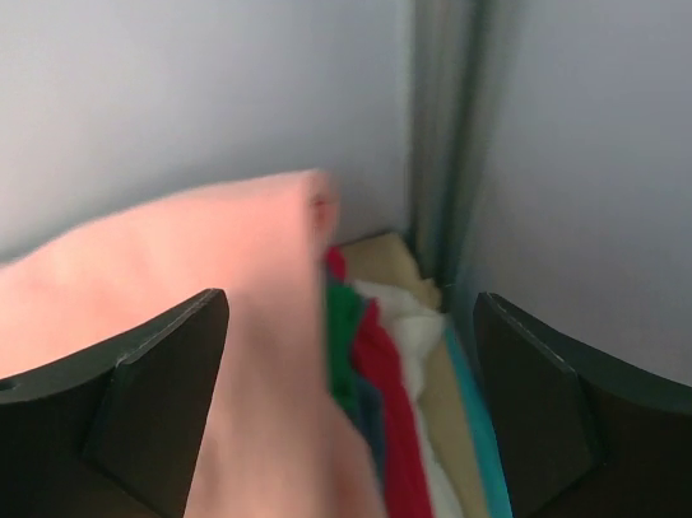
Prompt: What is the lateral distance, with direction, from the gripper tips to the metal post at <450, 107> in centimetres? Answer in JSON. Positive means right.
Response: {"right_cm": 4.2}

Prompt: For this image, determine the depth of the metal post at <450, 107>. Give it in centimetres. Answer in JSON.
Response: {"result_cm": 21.1}

